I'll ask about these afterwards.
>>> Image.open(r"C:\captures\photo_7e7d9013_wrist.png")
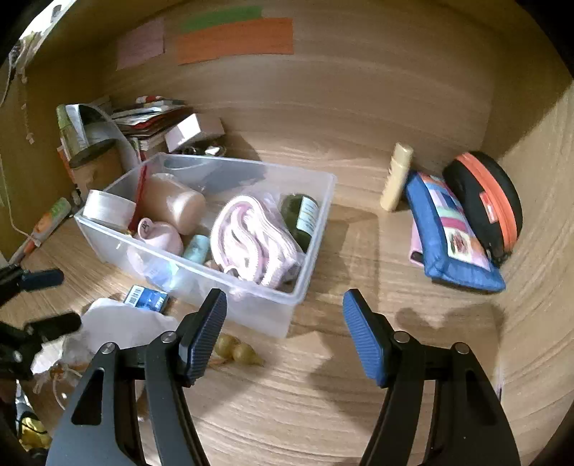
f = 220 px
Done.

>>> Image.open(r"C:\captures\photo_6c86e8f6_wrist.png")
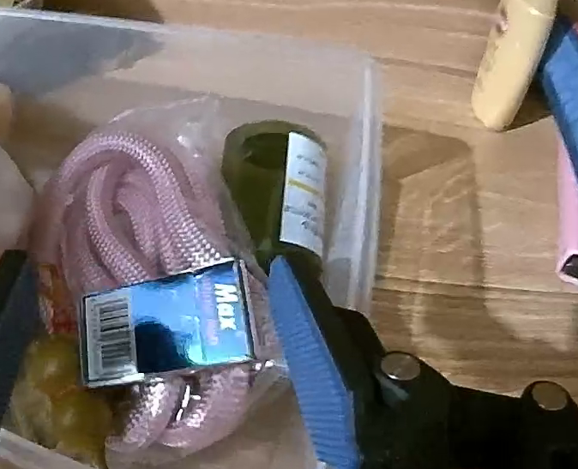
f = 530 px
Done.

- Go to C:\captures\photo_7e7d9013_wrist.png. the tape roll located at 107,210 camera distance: 16 centimeters.
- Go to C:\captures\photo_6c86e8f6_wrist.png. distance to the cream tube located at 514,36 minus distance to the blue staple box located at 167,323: 11 centimeters.
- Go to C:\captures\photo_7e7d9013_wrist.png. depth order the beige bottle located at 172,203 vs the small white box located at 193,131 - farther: The small white box.
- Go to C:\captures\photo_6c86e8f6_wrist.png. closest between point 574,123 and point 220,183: Point 220,183.
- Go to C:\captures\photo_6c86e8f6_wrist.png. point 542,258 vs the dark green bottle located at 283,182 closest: The dark green bottle located at 283,182.
